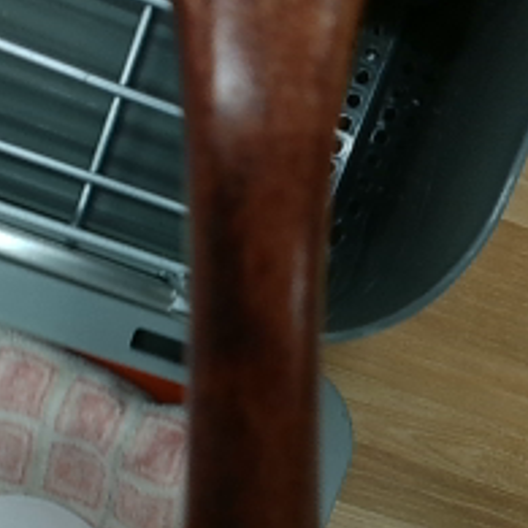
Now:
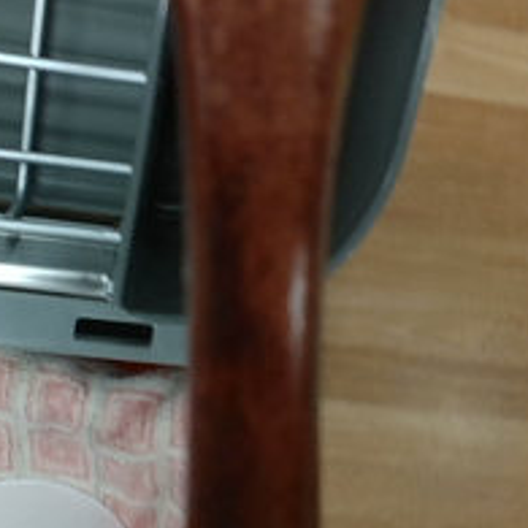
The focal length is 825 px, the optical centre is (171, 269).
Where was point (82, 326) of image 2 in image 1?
[138, 338]
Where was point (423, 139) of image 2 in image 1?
hidden
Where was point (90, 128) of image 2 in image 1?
[157, 167]
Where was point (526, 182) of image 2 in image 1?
out of view
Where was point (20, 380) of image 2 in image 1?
[58, 386]
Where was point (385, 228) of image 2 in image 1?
[406, 328]
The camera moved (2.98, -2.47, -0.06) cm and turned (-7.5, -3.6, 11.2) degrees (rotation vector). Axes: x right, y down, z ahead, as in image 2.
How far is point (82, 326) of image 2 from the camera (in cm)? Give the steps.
Match in image 1: (138, 338)
Lens distortion: small
Corrected for the turn = (138, 338) rotated by (7.5, 3.6, -11.2) degrees = (193, 230)
Shift in x = 193 - 82 = 111 px
Pixels from centre = 193 - 171 = 22 px
Depth = (focal length × move right - pixels from centre × move ahead) / shift = (825 × 2.98 - 22 × (-0.06)) / 111 = (2458.5 - (-1.32)) / 111 = 2459.82 / 111 = 22.2 cm
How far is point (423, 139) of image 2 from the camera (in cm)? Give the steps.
Match in image 1: hidden, so can't triangulate
Depth by eye ≈ 32.7 cm
